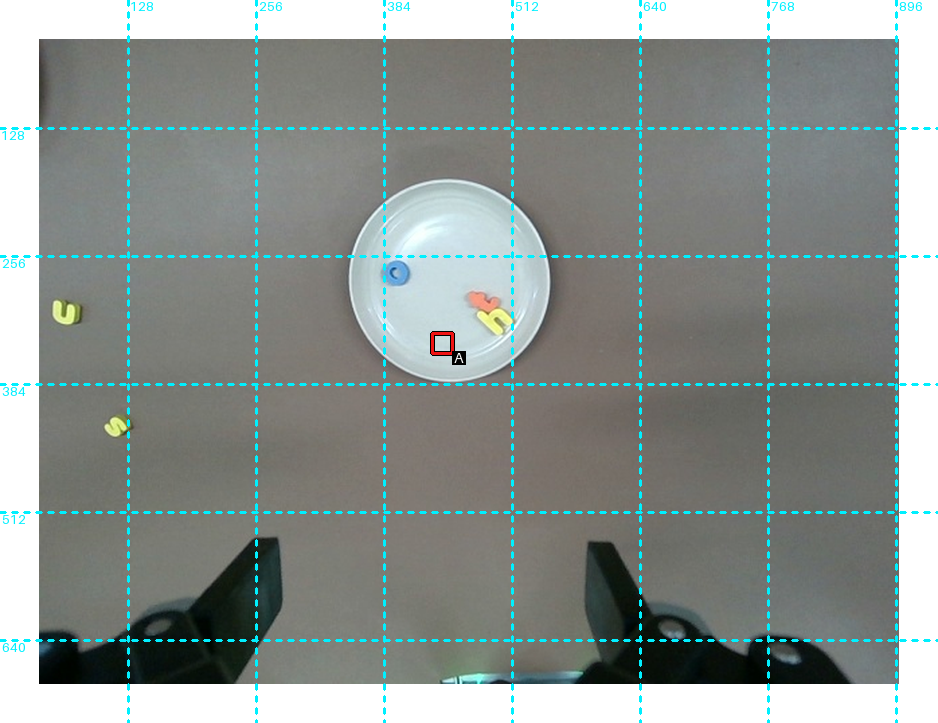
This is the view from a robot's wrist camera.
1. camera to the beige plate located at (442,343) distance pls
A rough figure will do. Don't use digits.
fifty-five centimetres
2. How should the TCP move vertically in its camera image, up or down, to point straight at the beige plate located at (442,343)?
up
